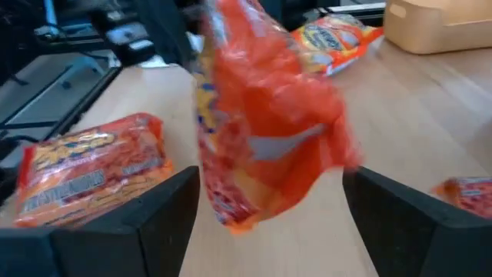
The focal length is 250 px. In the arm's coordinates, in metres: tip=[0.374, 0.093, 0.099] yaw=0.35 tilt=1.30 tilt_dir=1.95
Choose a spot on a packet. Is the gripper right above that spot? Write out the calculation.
Packet: pixel (261, 115)
Going straight down, the gripper lands at: (268, 181)
Offset right in the picture ≈ -0.001 m
Offset up in the picture ≈ 0.001 m
Picture right, in the arm's axes = (cos(yaw), sin(yaw)) = (cos(0.35), sin(0.35)) = (0.939, 0.343)
Picture up, in the arm's axes = (-sin(yaw), cos(yaw)) = (-0.343, 0.939)
Move = offset right · picture right + offset up · picture up = -0.001 · (0.939, 0.343) + 0.001 · (-0.343, 0.939) = (-0.001, 0.001) m
New position = tip + move = (0.374, 0.093) + (-0.001, 0.001) = (0.373, 0.094) m
Length of the move = √((-0.001)² + 0.001²) = 0.001 m
Lined up (within 0.02 m)? 0.001 < 0.02, so yes
